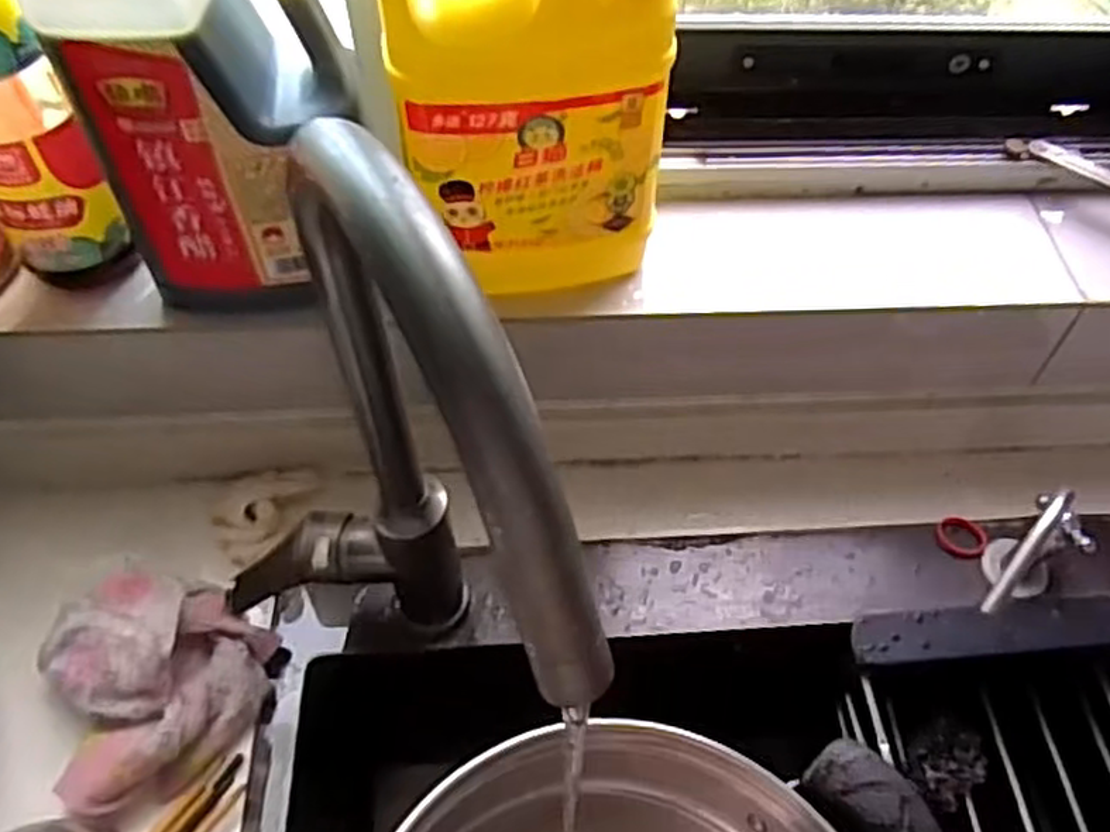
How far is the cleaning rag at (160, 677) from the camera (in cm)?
50.9
